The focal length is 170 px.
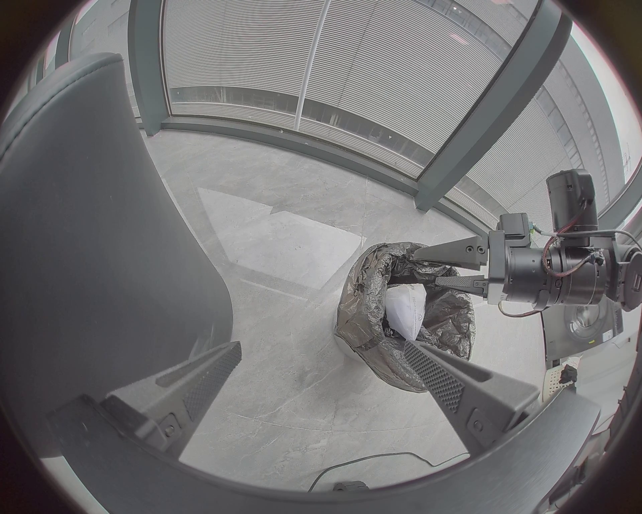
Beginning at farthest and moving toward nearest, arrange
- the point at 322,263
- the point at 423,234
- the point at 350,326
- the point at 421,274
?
1. the point at 423,234
2. the point at 322,263
3. the point at 421,274
4. the point at 350,326

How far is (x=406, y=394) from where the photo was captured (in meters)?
0.37

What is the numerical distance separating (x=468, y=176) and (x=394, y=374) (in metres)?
0.93

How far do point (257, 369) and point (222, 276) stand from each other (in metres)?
0.23

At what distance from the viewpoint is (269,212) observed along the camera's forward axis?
0.50m

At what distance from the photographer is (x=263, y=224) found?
478mm

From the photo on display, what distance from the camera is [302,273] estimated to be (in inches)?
17.55

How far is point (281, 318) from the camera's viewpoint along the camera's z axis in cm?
38.4

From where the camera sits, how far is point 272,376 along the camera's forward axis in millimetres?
321

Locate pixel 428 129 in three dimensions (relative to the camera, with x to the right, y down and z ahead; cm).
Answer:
(43.4, -51.6, 52.5)

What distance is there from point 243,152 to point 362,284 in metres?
0.70

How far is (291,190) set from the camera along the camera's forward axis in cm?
56.6

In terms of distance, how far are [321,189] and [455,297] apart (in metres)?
0.53

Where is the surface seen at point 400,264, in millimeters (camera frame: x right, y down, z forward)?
(110, 11, 227)

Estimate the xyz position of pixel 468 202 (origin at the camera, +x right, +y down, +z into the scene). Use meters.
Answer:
(0.809, -0.297, 0.742)

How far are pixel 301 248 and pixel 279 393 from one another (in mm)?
360

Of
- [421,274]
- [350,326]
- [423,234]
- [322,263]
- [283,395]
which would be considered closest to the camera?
[350,326]

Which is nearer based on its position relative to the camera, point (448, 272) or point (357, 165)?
point (448, 272)

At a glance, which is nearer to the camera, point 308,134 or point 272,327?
point 272,327

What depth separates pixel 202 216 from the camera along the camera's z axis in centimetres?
43.3

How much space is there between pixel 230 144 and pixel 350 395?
3.165ft

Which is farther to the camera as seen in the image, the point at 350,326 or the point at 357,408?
the point at 357,408

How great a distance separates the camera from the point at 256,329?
358 mm
